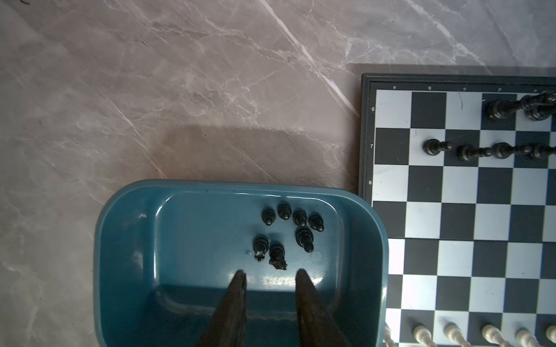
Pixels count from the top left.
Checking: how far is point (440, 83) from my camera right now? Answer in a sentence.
Its depth is about 198 millimetres.
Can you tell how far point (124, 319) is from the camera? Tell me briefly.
Roughly 186 millimetres.
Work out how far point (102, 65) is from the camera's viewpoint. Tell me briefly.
223 millimetres or so.
